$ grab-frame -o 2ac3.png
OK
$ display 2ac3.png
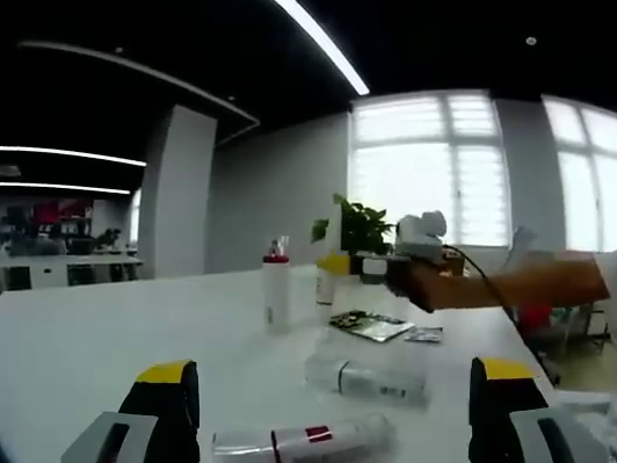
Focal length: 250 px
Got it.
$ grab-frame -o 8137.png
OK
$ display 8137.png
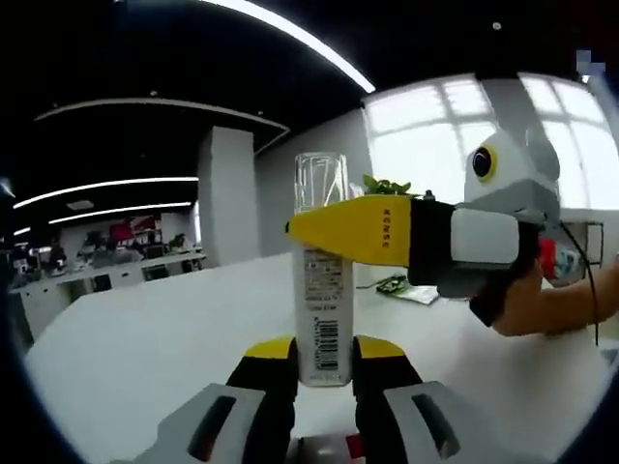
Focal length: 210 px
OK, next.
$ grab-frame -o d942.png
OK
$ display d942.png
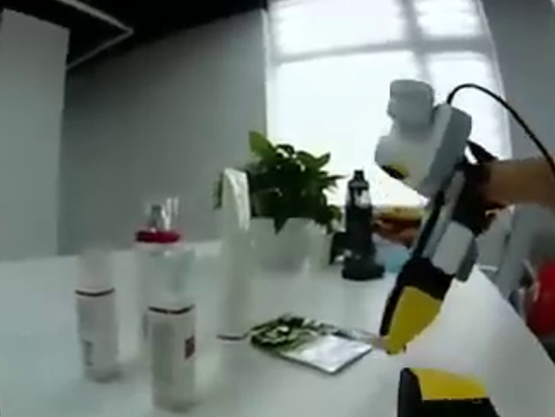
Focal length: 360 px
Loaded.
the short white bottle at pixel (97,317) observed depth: 0.9 feet
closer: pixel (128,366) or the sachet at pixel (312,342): pixel (128,366)
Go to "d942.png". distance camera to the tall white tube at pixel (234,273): 1.1 feet
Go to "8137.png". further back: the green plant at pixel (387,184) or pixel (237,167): pixel (237,167)
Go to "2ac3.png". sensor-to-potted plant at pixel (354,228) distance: 3.3 feet
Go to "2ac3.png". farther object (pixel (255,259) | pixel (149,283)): pixel (255,259)
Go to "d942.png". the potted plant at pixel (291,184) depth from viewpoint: 3.2 feet
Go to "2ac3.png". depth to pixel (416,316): 1.5 feet
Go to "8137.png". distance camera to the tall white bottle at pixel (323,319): 0.3 feet
